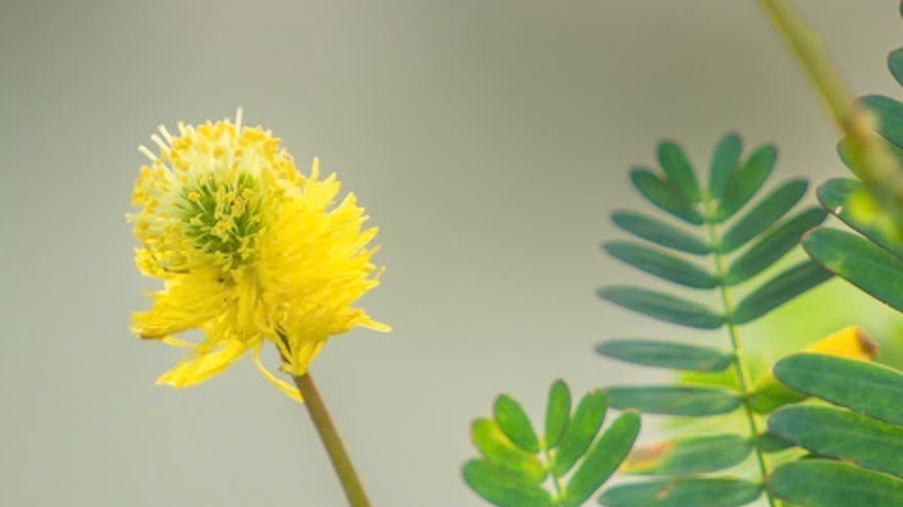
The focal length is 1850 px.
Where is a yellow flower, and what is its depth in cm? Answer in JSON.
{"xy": [246, 251], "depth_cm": 14.9}
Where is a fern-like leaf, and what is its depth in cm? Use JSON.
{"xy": [709, 372], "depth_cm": 17.1}
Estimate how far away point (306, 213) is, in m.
0.15
